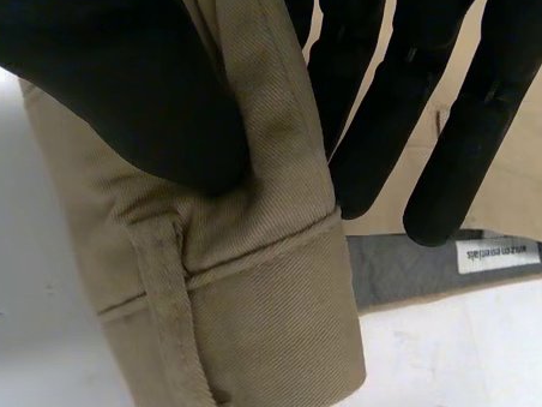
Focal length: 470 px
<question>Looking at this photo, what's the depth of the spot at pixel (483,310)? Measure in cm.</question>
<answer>Roughly 24.6 centimetres.</answer>
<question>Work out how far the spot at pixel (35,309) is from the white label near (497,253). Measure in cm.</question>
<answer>Roughly 22.7 centimetres.</answer>
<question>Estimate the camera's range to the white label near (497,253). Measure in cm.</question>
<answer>Roughly 25.7 centimetres.</answer>
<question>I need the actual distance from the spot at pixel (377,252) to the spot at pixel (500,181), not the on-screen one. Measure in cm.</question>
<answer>Roughly 9.7 centimetres.</answer>
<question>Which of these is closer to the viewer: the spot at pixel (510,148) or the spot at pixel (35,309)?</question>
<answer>The spot at pixel (35,309).</answer>
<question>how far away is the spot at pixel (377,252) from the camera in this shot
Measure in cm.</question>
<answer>Roughly 21.7 centimetres.</answer>
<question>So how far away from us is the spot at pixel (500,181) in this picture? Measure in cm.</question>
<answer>Roughly 26.1 centimetres.</answer>
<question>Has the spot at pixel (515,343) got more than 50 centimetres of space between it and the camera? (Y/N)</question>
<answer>N.</answer>
